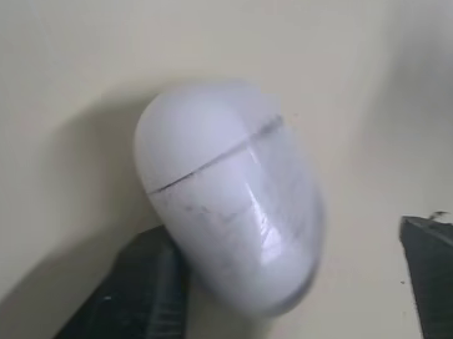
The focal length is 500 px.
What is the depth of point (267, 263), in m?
0.082
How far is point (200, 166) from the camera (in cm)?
8.1
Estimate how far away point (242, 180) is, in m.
0.082
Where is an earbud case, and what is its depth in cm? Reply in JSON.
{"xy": [230, 213], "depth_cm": 8.2}
